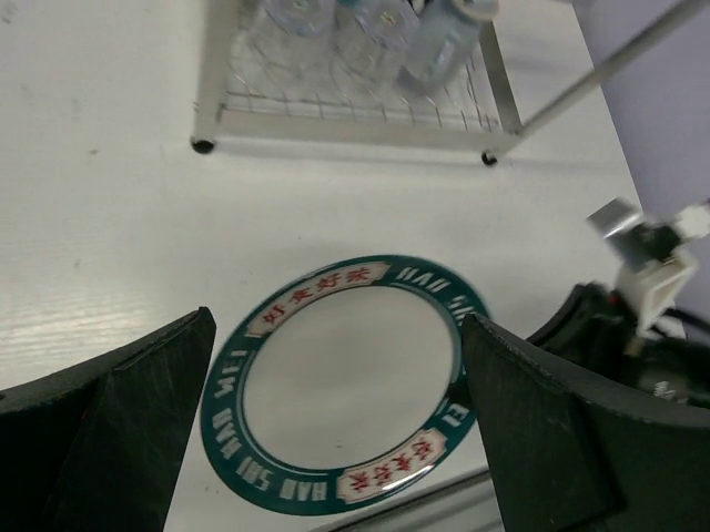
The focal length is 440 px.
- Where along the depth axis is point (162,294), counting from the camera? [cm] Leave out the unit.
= 39.9
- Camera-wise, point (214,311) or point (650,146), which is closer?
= point (214,311)
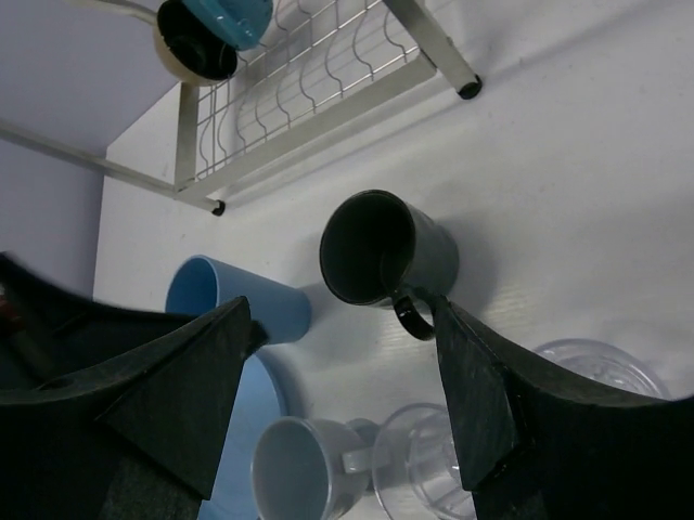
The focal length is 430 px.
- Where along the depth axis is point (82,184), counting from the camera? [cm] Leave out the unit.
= 91.4
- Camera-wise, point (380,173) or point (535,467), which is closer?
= point (535,467)
